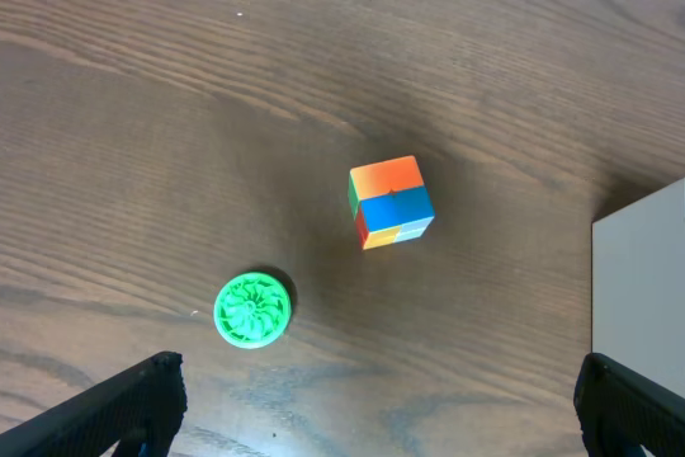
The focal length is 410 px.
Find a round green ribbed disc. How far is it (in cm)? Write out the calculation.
Location: (251, 309)
Edges: (213, 310), (292, 310)
Size in the image = 292 - 213 = 79 px
True size ≈ 5.3 cm
Distance = focal length · true size / size in the image = 410 · 5.3 / 79 = 27.5 cm
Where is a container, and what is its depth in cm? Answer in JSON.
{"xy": [646, 295], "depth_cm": 27.7}
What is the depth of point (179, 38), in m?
0.366
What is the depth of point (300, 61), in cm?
37.3
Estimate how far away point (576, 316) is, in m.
0.333
